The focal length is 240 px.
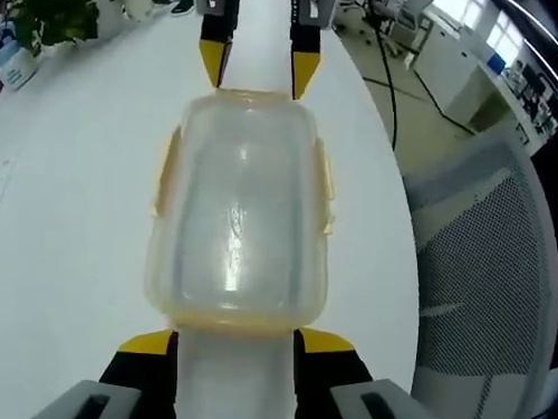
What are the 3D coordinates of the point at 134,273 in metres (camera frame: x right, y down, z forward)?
(-0.128, 0.056, 0.177)

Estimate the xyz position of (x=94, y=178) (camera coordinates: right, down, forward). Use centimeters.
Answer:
(-20.5, -3.9, 20.5)

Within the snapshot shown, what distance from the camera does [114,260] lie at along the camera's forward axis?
0.581 ft

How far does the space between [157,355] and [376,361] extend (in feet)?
0.675

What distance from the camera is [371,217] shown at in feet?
0.799

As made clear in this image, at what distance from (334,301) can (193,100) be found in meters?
0.284

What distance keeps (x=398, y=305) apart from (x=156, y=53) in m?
0.519

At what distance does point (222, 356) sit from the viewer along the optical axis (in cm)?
16.5

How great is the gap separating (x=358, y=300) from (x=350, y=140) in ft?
0.623

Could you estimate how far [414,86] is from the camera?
6.145 ft

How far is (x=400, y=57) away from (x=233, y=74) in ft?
9.602

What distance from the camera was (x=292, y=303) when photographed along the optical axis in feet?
0.596

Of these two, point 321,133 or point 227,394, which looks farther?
point 321,133

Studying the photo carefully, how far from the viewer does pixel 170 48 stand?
0.323 meters

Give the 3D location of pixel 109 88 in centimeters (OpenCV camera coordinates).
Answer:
(-25.6, -19.7, 26.5)

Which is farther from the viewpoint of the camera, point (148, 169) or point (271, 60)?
point (271, 60)

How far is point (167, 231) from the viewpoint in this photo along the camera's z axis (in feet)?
0.601

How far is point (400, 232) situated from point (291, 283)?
0.144 metres

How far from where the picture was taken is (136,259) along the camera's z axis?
0.598 feet

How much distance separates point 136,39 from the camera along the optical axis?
33.6 cm

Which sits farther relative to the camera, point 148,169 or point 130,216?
point 148,169

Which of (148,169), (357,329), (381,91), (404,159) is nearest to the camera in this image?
(357,329)

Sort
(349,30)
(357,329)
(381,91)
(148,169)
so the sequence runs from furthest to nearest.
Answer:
1. (349,30)
2. (381,91)
3. (148,169)
4. (357,329)
